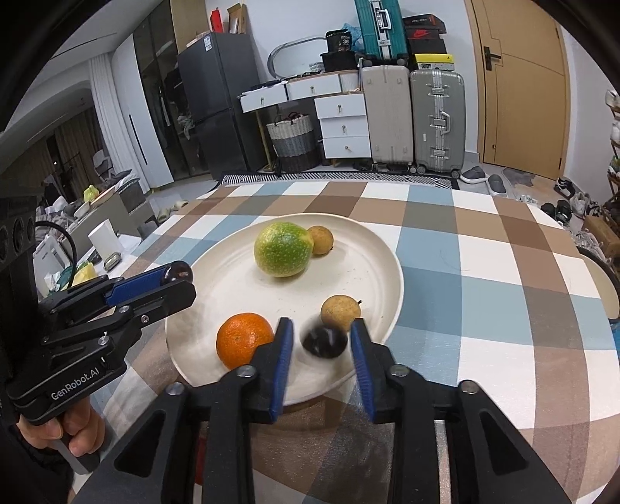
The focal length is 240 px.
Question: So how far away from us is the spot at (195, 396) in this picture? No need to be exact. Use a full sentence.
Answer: The estimated depth of the spot at (195, 396) from the camera is 7 cm.

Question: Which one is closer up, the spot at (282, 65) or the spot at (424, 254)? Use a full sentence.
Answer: Out of the spot at (282, 65) and the spot at (424, 254), closest to the camera is the spot at (424, 254).

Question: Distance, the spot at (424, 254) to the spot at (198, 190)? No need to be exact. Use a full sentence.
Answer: Measured point to point, the spot at (424, 254) and the spot at (198, 190) are 242 cm apart.

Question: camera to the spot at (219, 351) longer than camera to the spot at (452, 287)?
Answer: no

